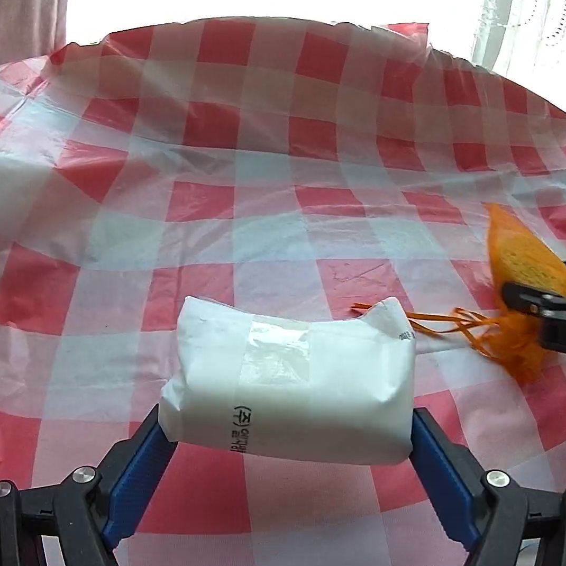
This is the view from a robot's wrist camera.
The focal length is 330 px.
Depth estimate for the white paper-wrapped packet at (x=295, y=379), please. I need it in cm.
Approx. 9.5 centimeters.
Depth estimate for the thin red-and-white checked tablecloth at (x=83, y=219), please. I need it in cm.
Approx. 19.7 centimeters.
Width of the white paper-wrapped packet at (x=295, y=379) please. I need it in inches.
Approx. 1.8 inches.
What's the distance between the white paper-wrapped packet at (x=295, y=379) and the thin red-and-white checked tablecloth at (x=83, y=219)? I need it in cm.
Approx. 20.6 centimeters.
